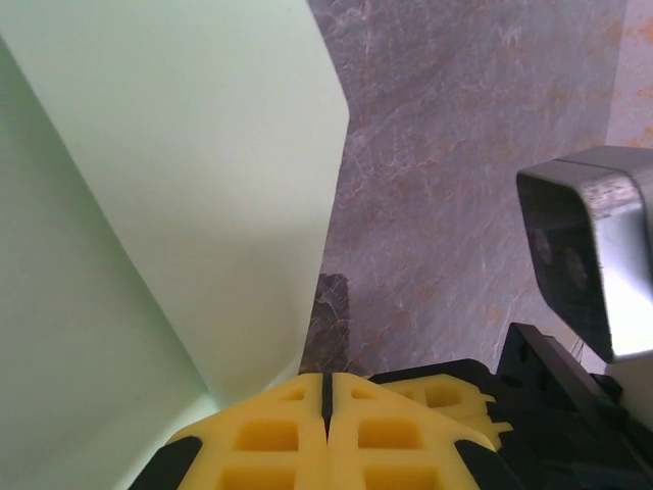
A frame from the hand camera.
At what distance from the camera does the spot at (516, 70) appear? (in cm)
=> From the viewpoint of this photo, the spot at (516, 70) is 21.8 centimetres away.
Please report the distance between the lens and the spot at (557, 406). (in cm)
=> Measured from the camera, the spot at (557, 406) is 11.1 centimetres away.
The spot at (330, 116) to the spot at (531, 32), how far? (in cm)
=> A string stretched from the spot at (330, 116) to the spot at (531, 32) would measure 18.2 centimetres.
